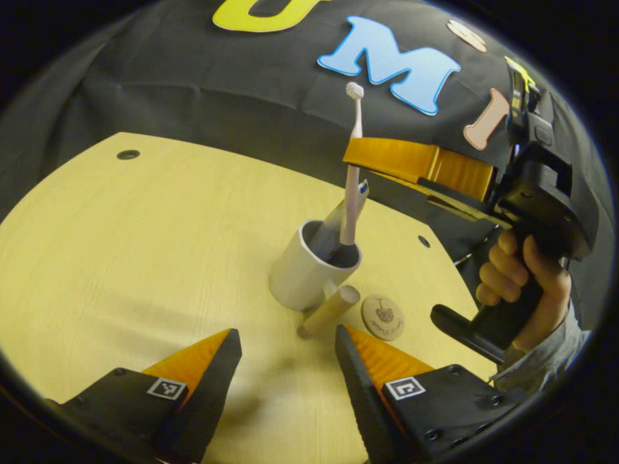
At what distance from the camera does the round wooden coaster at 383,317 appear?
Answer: It's roughly 30.9 centimetres from the lens.
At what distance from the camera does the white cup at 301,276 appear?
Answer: It's roughly 22.4 centimetres from the lens.
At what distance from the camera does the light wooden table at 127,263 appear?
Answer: It's roughly 19.9 centimetres from the lens.
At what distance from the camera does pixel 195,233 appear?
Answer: It's roughly 28.4 centimetres from the lens.
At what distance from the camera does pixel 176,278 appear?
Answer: It's roughly 22.0 centimetres from the lens.
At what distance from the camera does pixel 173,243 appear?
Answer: It's roughly 25.3 centimetres from the lens.
